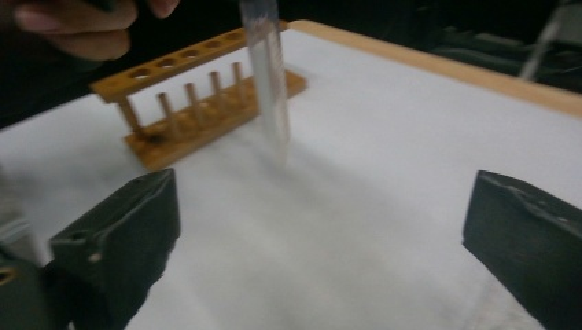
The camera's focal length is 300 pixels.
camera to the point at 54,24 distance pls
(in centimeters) about 14.7 cm
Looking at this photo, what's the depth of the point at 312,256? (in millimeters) about 243 mm
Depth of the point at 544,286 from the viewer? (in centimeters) about 6.5 cm
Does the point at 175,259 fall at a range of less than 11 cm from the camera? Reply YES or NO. NO
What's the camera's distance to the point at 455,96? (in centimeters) about 39.3 cm
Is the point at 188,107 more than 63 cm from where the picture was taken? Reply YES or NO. NO
